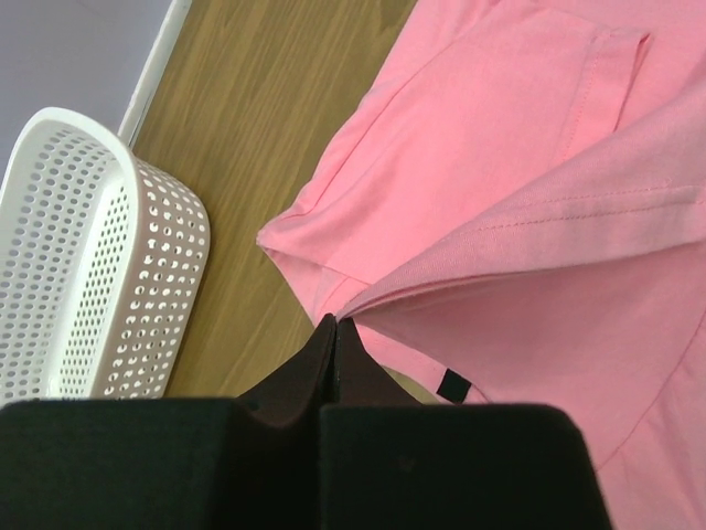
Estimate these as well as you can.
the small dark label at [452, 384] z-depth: 24.5 cm
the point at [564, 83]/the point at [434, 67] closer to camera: the point at [564, 83]
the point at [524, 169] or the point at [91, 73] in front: the point at [524, 169]
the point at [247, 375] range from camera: 33.7 cm
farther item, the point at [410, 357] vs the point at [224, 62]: the point at [224, 62]
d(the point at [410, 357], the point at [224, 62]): 30.9 cm
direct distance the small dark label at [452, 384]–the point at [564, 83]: 17.4 cm
